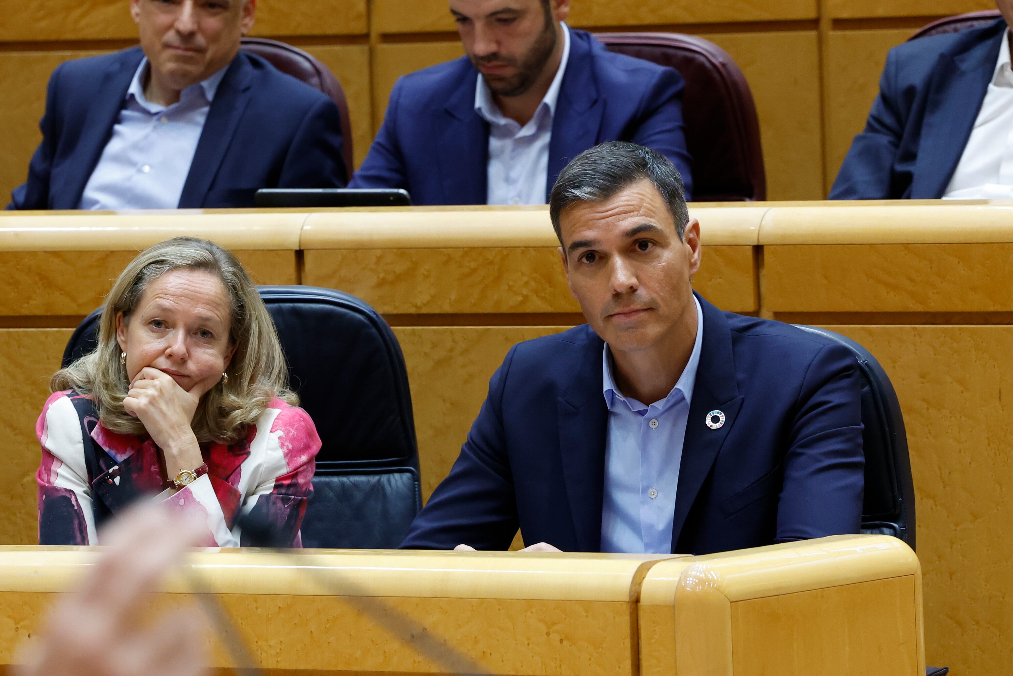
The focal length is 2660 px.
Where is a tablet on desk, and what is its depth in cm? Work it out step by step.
Pixel: (327, 199)
Endpoints: (253, 200), (411, 199)
Size in the image = sqrt((411 - 253)^2 + (200 - 199)^2) = 158 px
Physical size: about 23.0 cm
Depth = focal length * physical size / size in the image = 2660 * 23.0 / 158 = 387.2 cm
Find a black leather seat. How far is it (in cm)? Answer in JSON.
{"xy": [892, 524], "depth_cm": 313.9}
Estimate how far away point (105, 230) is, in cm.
383.1
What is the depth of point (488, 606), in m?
2.575
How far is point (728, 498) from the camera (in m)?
3.192
